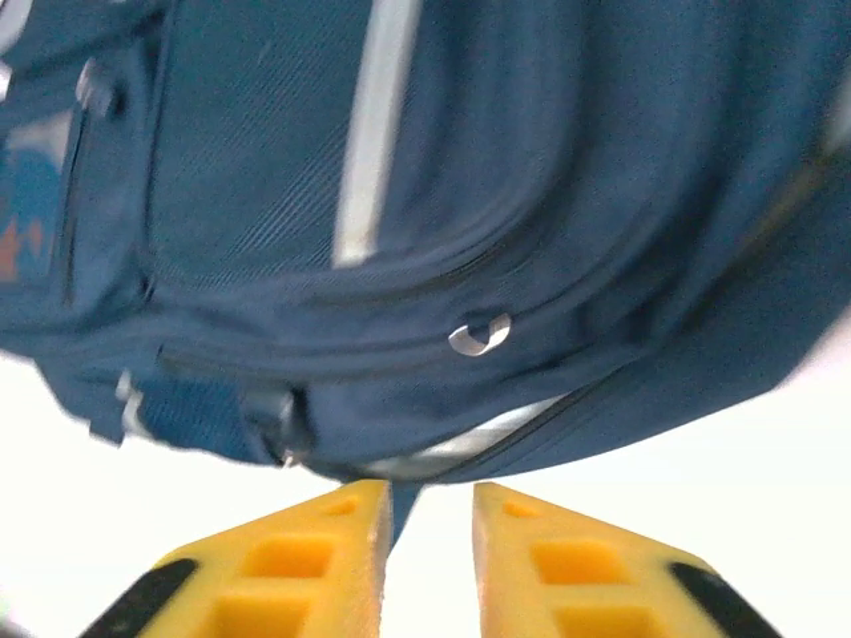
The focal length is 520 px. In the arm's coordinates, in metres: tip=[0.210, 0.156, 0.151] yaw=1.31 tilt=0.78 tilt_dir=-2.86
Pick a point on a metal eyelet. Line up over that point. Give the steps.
Metal eyelet: at (479, 335)
Spot straight below the gripper: (573, 458)
Offset right in the picture: about -0.008 m
Offset up in the picture: about 0.038 m
Picture right, in the arm's axes = (cos(yaw), sin(yaw)) = (cos(1.31), sin(1.31)) = (0.258, 0.966)
Picture up, in the arm's axes = (-sin(yaw), cos(yaw)) = (-0.966, 0.258)
Move = offset right * picture right + offset up * picture up = -0.008 * (0.258, 0.966) + 0.038 * (-0.966, 0.258) = (-0.039, 0.002) m
Goal = tip + move = (0.210, 0.156) + (-0.039, 0.002) = (0.171, 0.158) m
Distance to move = sqrt((-0.039)^2 + 0.002^2) = 0.039 m
Lined up before the move (within 0.02 m)? 0.039 >= 0.02, so no
